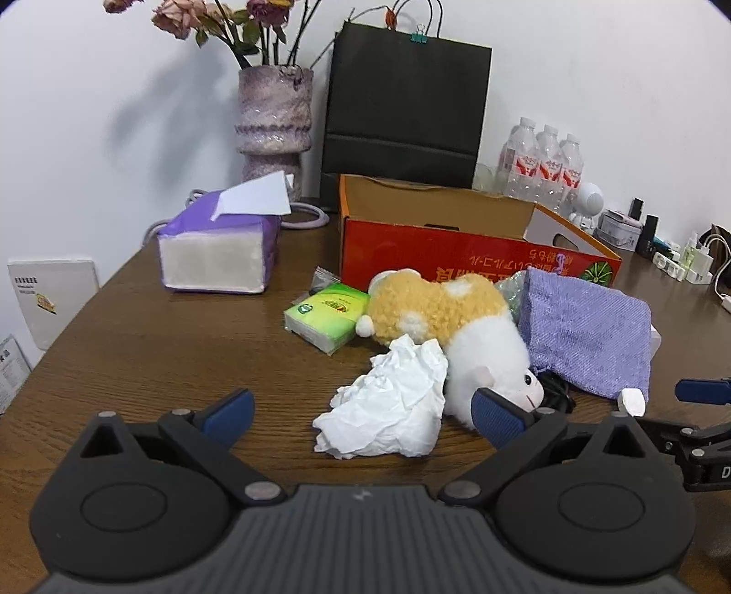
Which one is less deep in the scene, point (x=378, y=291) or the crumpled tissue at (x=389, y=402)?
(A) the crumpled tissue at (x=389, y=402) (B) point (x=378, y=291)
A
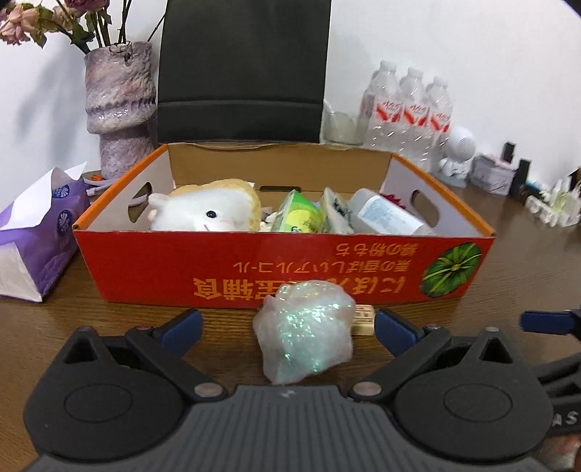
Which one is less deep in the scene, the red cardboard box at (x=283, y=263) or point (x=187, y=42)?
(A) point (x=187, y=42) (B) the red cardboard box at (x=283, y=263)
B
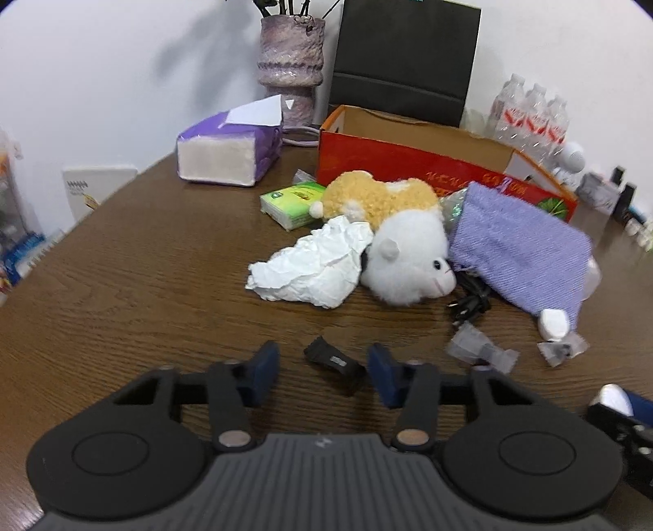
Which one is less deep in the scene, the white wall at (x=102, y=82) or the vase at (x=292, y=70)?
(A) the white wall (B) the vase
B
